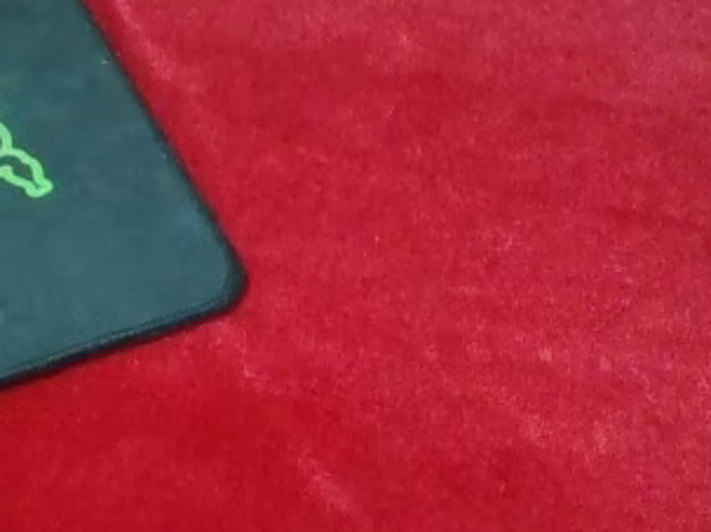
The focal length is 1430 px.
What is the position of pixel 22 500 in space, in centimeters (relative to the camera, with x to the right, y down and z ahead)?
(-9.8, 6.9, 41.6)

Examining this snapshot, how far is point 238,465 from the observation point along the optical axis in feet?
1.41

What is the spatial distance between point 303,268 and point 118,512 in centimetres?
11.1

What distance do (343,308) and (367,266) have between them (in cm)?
2.1

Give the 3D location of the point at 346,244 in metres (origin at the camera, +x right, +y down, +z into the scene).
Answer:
(-0.003, -0.007, 0.491)

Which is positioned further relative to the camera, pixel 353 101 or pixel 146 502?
pixel 353 101

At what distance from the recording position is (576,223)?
50.5 cm

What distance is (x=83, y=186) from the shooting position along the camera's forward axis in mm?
498

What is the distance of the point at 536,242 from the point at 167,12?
0.18m

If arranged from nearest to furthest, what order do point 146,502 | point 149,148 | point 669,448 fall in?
point 146,502 < point 669,448 < point 149,148

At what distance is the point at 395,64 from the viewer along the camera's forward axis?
1.816ft

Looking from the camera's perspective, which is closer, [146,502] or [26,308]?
[146,502]

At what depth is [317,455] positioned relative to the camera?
434mm

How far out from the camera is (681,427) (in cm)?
45.1

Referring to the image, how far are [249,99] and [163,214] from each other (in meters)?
0.07

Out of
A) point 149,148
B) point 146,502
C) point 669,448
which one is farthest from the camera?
point 149,148

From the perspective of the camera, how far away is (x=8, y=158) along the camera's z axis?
1.655 feet

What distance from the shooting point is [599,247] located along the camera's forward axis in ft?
1.63

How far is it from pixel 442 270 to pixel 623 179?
0.265 feet

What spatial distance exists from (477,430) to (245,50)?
19.0cm

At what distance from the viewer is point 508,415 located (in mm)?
449

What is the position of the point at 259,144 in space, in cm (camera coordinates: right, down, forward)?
(-3.5, -4.4, 52.0)

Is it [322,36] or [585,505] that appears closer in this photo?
[585,505]
